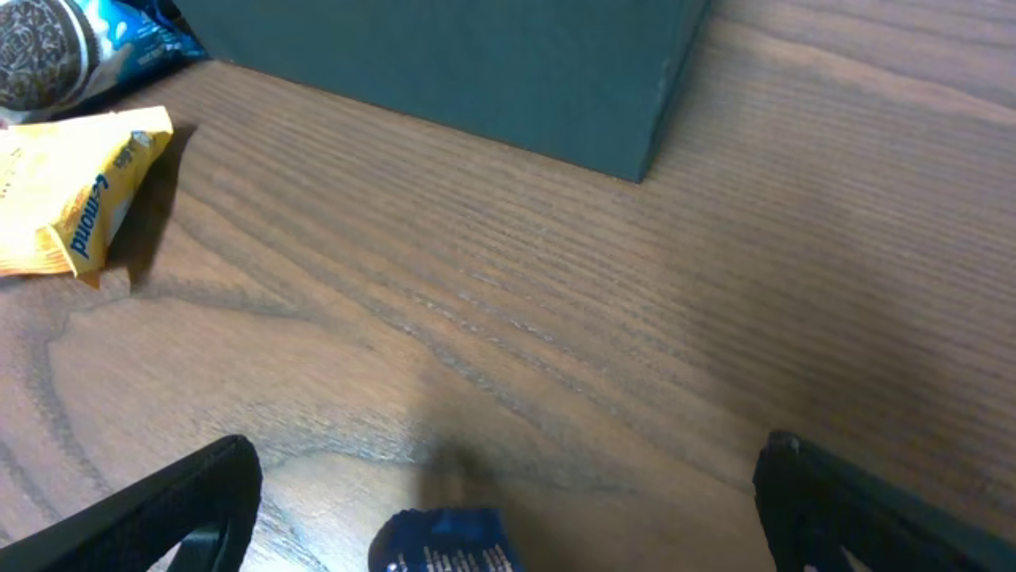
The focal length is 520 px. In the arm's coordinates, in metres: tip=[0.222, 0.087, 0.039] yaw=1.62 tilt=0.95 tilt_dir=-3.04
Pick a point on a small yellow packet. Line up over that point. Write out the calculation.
Small yellow packet: at (80, 197)
Where the gripper would land: (515, 506)
Gap right in the picture ≈ -0.141 m
Gap up in the picture ≈ 0.090 m
Picture right, in the arm's axes = (cos(yaw), sin(yaw)) = (cos(1.62), sin(1.62)) = (-0.049, 0.999)
Picture up, in the arm's axes = (-sin(yaw), cos(yaw)) = (-0.999, -0.049)
Move = gap right × picture right + gap up × picture up = -0.141 × (-0.049, 0.999) + 0.090 × (-0.999, -0.049) = (-0.083, -0.145) m
New position = tip + move = (0.222, 0.087) + (-0.083, -0.145) = (0.139, -0.058) m
Distance to move = √((-0.083)² + (-0.145)²) = 0.167 m
Lined up before moving (within 0.02 m)? 0.167 ≥ 0.02, so no
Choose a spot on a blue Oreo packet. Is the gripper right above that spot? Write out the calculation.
Blue Oreo packet: at (64, 40)
Where the gripper would land: (515, 506)
Gap right in the picture ≈ -0.172 m
Gap up in the picture ≈ 0.162 m
Picture right, in the arm's axes = (cos(yaw), sin(yaw)) = (cos(1.62), sin(1.62)) = (-0.049, 0.999)
Picture up, in the arm's axes = (-sin(yaw), cos(yaw)) = (-0.999, -0.049)
Move = gap right × picture right + gap up × picture up = -0.172 × (-0.049, 0.999) + 0.162 × (-0.999, -0.049) = (-0.153, -0.180) m
New position = tip + move = (0.222, 0.087) + (-0.153, -0.180) = (0.069, -0.093) m
Distance to move = √((-0.153)² + (-0.180)²) = 0.236 m
Lined up (within 0.02 m)? 0.236 ≥ 0.02, so no
